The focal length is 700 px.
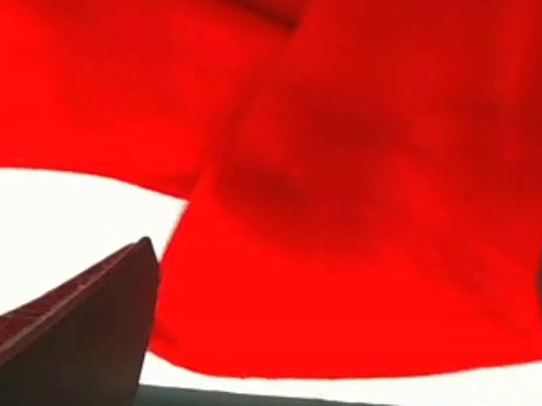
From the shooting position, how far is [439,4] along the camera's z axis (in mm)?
168

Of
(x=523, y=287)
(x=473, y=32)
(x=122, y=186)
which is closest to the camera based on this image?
(x=473, y=32)

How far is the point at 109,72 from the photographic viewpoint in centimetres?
19.7

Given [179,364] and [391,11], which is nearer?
[391,11]

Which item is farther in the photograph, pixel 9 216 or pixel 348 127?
pixel 9 216

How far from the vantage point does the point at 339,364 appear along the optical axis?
0.22m

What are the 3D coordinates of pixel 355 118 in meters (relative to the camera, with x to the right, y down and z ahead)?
(0.023, -0.023, 0.185)

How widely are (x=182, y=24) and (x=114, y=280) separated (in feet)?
0.28

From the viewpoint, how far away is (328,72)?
0.598ft

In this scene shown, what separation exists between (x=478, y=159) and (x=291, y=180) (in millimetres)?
52

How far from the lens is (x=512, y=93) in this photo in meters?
0.17

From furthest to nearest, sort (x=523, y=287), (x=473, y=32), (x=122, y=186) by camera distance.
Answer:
(x=122, y=186) → (x=523, y=287) → (x=473, y=32)

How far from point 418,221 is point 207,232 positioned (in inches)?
2.43

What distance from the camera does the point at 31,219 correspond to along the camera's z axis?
0.746 ft

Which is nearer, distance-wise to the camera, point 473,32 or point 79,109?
point 473,32

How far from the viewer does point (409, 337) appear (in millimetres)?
209

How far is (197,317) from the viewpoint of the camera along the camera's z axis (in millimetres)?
222

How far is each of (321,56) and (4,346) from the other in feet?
0.37

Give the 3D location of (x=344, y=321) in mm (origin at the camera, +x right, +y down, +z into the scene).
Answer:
(23, 35, 211)

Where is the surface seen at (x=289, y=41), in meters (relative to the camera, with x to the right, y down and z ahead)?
(0.005, -0.042, 0.181)

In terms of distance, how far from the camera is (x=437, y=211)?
0.19m

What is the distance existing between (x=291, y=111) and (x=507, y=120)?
0.189ft
